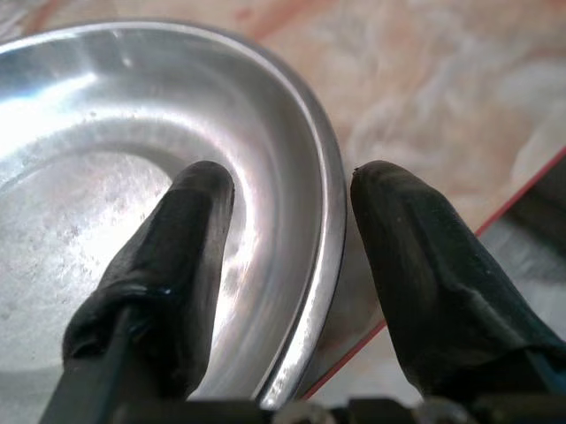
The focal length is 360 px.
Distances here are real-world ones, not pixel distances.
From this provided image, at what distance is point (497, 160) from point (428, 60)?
0.061 m

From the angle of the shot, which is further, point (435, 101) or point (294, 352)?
point (435, 101)

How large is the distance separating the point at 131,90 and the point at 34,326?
0.102 m

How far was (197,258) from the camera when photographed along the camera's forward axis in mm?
62

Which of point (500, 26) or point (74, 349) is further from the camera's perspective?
point (500, 26)

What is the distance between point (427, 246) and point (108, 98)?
15.5cm

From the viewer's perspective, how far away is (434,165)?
0.133 metres

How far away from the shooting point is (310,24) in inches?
7.38

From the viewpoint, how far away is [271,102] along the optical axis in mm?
130

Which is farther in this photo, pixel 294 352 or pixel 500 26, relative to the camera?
pixel 500 26

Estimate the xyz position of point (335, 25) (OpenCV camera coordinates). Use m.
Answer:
(0.028, -0.095, 0.185)

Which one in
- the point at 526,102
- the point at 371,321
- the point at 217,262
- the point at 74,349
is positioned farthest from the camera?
the point at 526,102

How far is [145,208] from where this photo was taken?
14.4 cm

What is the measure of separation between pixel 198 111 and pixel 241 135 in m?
0.025

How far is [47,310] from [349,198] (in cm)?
11.1

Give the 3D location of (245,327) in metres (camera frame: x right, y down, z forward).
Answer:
(-0.011, 0.037, 0.109)

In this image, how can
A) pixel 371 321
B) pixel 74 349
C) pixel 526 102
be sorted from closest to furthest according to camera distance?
pixel 74 349 < pixel 371 321 < pixel 526 102

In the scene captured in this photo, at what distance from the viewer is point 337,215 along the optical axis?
3.50 inches

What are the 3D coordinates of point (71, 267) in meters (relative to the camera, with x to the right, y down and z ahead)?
(-0.079, 0.022, 0.132)

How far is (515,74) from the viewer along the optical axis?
15.0cm

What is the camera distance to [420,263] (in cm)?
6.2

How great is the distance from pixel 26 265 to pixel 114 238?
3.4cm

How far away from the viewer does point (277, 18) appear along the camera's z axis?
19.3 cm
